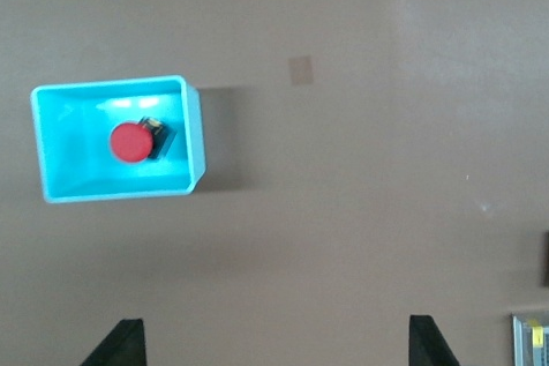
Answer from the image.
Estimate the distance from the camera to the red button.
Answer: Approximately 39.8 centimetres.
Edge to edge, how wide is the red button?
Answer: Approximately 3.8 centimetres.
